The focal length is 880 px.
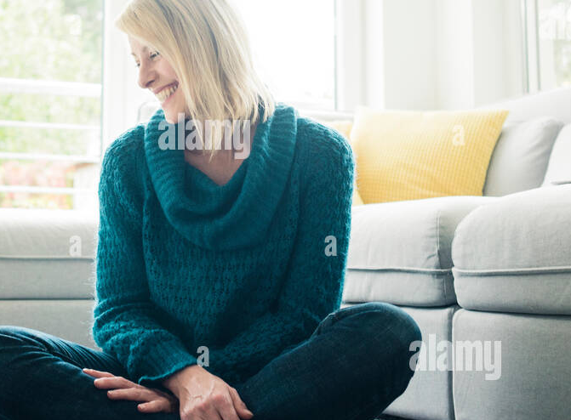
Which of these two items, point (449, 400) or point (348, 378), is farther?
point (449, 400)

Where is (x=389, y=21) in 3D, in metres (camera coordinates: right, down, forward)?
(0.45, -0.83, 3.90)

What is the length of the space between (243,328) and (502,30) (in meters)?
2.64

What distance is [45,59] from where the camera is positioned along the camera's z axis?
6466 millimetres

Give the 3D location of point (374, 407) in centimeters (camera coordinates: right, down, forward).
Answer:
(14, 31, 140)

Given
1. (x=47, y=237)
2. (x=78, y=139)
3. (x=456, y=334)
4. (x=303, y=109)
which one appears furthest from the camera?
(x=78, y=139)

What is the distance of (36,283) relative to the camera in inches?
89.7

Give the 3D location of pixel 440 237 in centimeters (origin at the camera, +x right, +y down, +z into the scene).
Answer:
(31, 6, 184)

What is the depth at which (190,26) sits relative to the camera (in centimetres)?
149

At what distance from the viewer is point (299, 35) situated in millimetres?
4053

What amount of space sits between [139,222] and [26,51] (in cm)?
527

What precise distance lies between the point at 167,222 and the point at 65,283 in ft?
2.96

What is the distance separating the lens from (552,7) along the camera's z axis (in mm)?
3616

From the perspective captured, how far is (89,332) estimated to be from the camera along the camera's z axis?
2.34 meters

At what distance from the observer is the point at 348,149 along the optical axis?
154 centimetres

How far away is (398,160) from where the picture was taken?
2.82m

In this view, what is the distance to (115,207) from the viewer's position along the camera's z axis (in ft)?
5.06

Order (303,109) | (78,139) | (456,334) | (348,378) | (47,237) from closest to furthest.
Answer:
1. (348,378)
2. (456,334)
3. (47,237)
4. (303,109)
5. (78,139)

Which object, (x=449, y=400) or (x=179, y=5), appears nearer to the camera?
(x=179, y=5)

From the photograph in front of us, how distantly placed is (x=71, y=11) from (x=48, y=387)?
558 centimetres

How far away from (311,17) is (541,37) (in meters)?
1.02

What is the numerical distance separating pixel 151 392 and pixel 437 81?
2872 mm

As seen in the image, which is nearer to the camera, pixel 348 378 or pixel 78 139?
pixel 348 378
